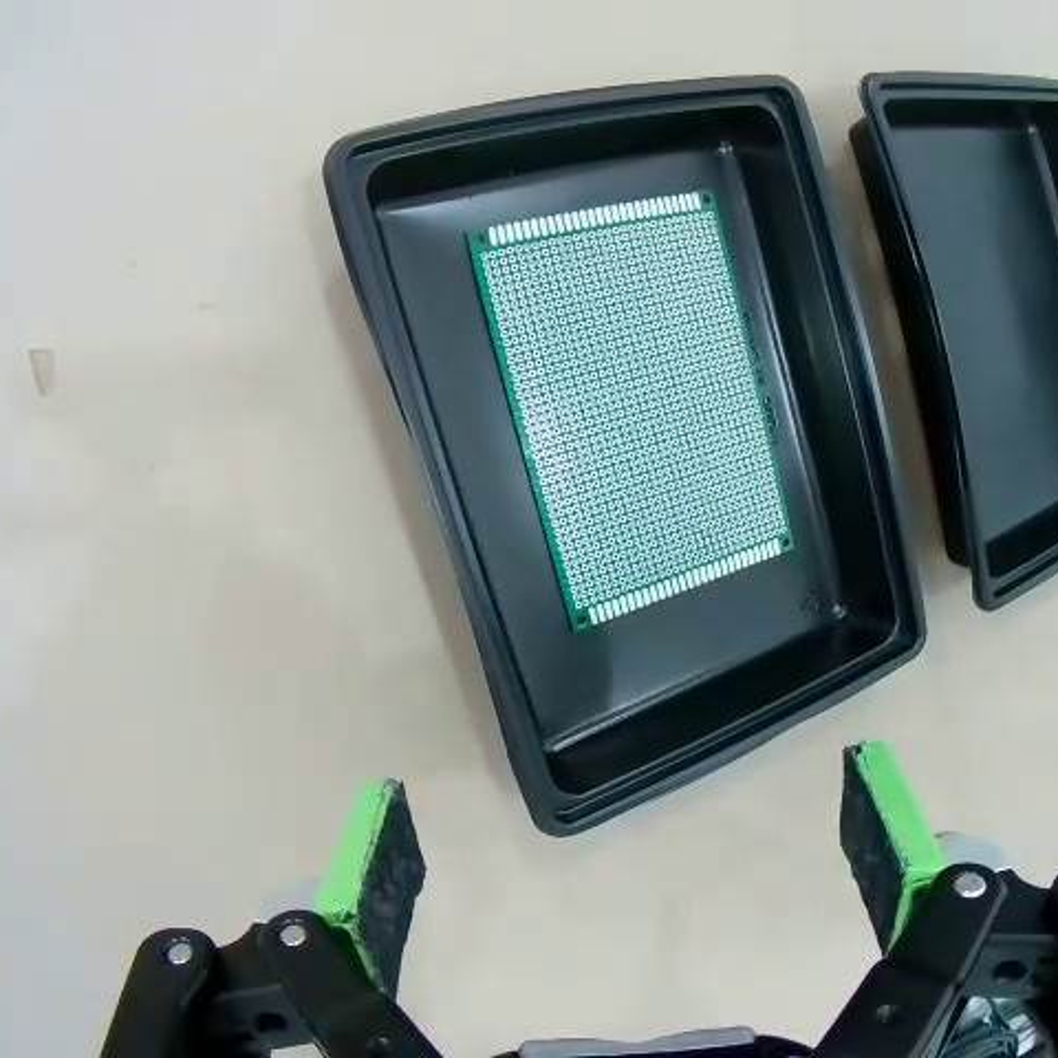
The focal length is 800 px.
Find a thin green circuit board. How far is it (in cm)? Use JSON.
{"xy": [631, 373], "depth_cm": 22.6}
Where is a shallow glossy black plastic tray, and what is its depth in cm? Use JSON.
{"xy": [988, 181], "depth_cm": 27.6}
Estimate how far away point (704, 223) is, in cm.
22.9
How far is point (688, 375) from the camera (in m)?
0.23
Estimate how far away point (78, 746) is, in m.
0.17
